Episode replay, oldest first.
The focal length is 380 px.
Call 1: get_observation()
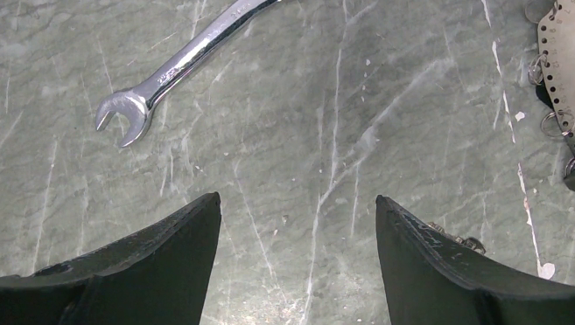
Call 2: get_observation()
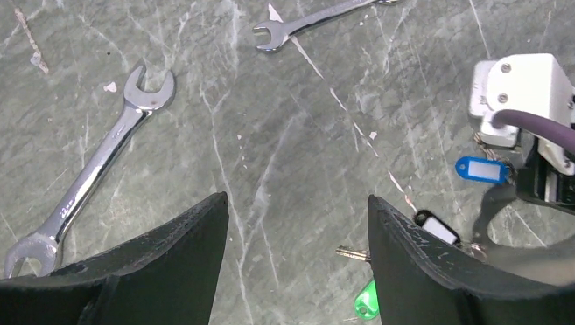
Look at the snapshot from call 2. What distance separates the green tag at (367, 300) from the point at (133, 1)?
375 mm
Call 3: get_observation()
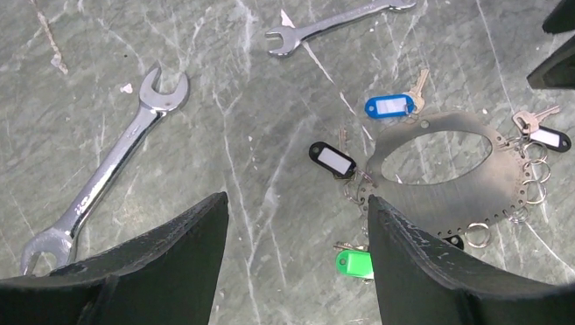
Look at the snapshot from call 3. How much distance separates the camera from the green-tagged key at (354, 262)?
336 mm
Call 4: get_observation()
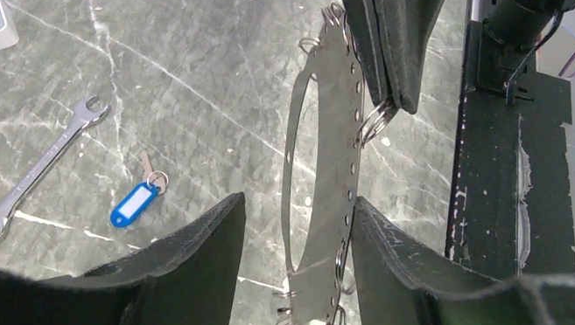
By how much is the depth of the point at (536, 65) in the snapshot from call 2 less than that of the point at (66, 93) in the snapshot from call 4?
211 mm
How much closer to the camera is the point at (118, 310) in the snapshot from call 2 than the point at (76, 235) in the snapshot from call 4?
276 mm
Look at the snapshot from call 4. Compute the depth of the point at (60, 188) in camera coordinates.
365 mm
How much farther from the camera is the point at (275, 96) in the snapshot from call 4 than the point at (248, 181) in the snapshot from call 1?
103 mm
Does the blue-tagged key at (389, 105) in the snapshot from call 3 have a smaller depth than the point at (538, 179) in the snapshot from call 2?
nope
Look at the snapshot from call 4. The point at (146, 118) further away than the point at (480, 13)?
nope
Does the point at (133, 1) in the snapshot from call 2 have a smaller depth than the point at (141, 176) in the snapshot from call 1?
nope
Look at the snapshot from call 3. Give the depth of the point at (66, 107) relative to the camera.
387 mm
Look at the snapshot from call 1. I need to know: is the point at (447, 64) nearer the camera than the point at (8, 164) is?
yep
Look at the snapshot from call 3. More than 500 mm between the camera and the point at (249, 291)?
nope
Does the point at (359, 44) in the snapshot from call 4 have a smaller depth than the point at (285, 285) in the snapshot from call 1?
yep
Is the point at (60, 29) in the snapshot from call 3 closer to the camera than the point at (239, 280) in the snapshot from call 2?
nope
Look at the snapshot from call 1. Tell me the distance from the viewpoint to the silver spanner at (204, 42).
312 mm
